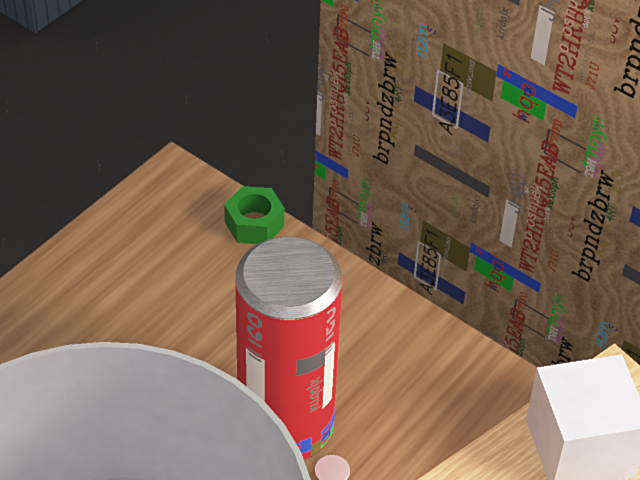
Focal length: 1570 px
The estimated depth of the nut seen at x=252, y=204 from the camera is 976 mm.
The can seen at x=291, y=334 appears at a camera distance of 770 mm.
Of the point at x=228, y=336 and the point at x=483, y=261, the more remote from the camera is the point at x=483, y=261.
